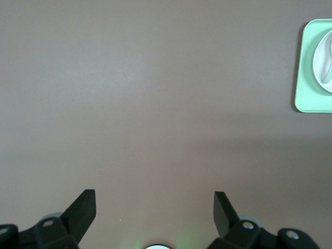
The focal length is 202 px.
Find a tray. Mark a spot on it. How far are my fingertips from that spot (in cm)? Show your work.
Where the fingertips would meet: at (154, 202), depth ≈ 16.4 cm
Tray: at (311, 101), depth ≈ 61.2 cm
Forward = object depth - fingertip depth = 61.2 - 16.4 = 44.8 cm
Right of the fingertips ≈ 45.2 cm
Down from the fingertips ≈ -14.0 cm
Distance = √(forward² + right² + down²) = √(44.8² + 45.2² + (-14.0)²) = 65.2 cm
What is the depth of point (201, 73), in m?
0.612
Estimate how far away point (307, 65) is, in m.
0.595
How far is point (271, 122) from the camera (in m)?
0.628
